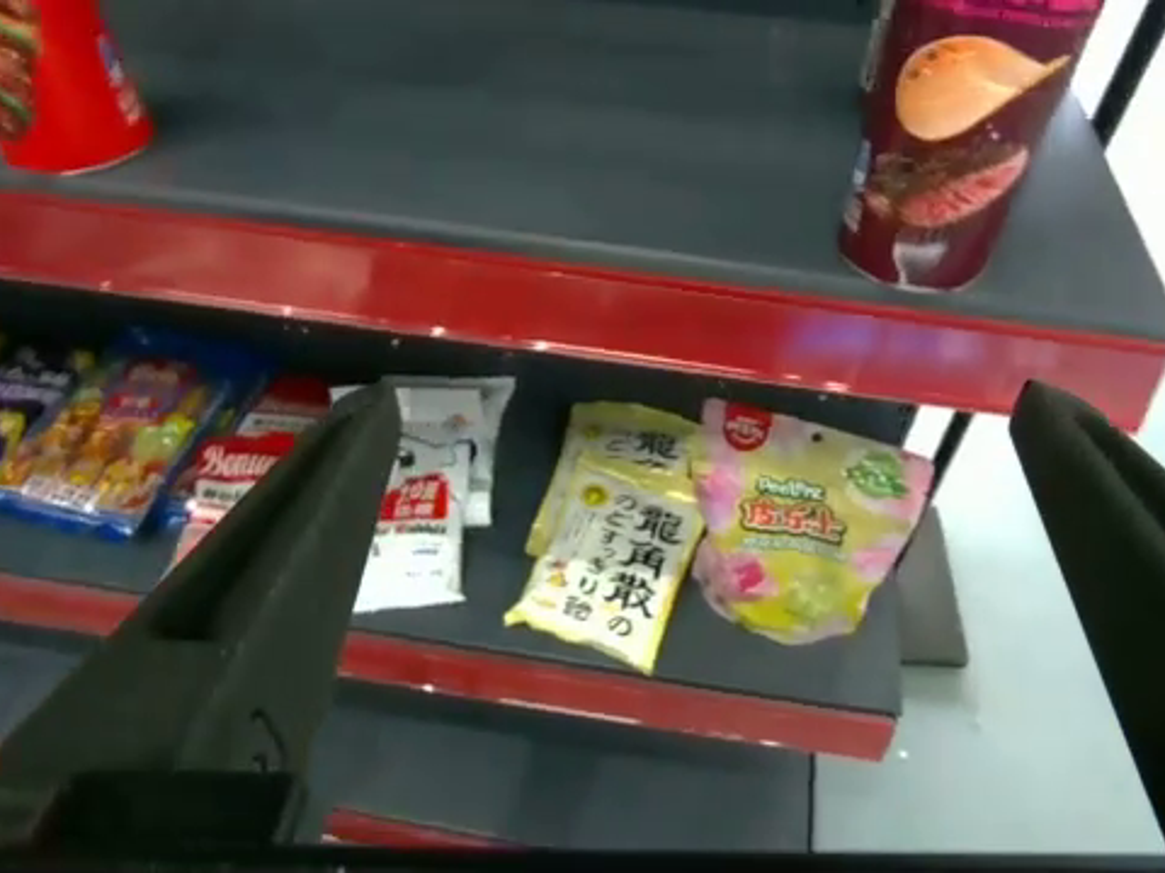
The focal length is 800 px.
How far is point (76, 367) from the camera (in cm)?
84.6
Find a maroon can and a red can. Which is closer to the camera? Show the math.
Maroon can: at (974, 59), depth ≈ 26.8 cm
Red can: at (25, 49), depth ≈ 33.2 cm
Compare the depths: 26.8 < 33.2
Answer: maroon can
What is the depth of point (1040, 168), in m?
0.410
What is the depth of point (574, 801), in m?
0.977
